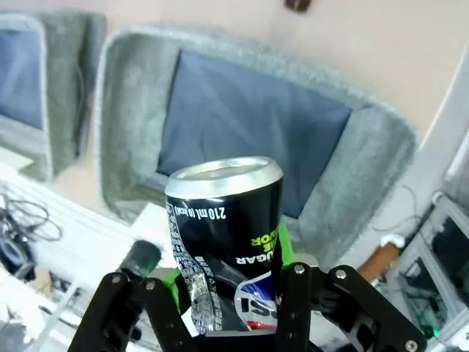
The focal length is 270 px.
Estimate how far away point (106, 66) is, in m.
0.199
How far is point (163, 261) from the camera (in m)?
0.606
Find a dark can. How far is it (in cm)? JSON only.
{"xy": [223, 213], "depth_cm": 10.0}
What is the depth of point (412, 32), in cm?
23.3
